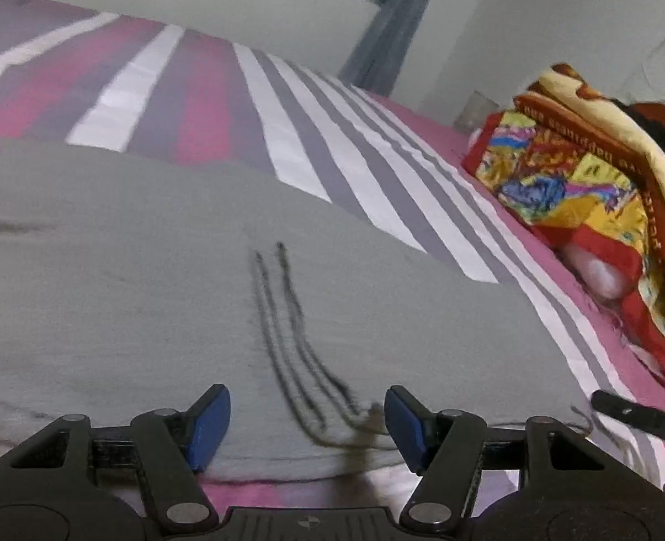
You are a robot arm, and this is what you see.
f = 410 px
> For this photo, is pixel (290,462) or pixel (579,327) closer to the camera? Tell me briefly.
Pixel (290,462) is the nearer one.
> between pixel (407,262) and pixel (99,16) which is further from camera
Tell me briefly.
Pixel (99,16) lies farther out.
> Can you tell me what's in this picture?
A grey piece of clothing lies on a striped bed cover, with a colourful bundle of fabric to the right and a black gripper with blue pads in the foreground.
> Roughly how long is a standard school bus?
About 11 to 12 metres
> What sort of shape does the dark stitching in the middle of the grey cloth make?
A narrow, curved J or U shape
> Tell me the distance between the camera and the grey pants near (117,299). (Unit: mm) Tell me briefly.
About 177 mm from the camera.
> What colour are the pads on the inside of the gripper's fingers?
Blue
